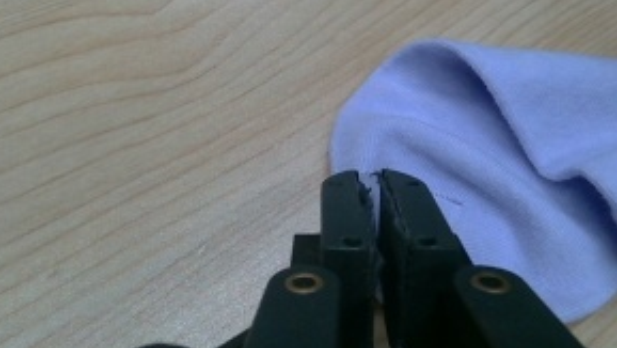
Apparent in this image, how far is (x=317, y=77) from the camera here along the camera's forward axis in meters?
0.136

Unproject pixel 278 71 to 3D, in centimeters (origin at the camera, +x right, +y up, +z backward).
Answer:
(-0.9, 3.0, -13.6)

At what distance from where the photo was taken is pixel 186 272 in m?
0.107

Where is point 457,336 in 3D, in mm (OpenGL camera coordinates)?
(22, -24, -68)

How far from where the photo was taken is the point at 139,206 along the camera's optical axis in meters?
0.113

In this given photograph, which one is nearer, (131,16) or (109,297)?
(109,297)

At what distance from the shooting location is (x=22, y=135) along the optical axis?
12.0 cm

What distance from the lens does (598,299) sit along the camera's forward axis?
0.092 metres

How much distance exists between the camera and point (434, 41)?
10.9cm

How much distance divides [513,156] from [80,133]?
0.107m

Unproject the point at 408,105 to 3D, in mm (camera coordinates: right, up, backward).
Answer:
(25, 17, -113)

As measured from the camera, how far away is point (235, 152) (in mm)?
122

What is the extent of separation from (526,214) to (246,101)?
7.7 cm

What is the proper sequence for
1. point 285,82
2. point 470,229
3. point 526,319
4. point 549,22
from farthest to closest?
point 549,22 > point 285,82 > point 470,229 > point 526,319

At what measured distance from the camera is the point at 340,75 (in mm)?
137

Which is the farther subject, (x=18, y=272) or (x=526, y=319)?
(x=18, y=272)

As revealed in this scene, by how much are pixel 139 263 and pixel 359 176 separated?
5.4cm

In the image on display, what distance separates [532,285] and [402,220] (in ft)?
0.115

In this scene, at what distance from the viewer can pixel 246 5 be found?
0.147 m

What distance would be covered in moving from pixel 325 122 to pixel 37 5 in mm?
94

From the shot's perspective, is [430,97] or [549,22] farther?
[549,22]

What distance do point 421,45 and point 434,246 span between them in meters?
0.060

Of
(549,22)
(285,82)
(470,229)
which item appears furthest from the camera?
(549,22)
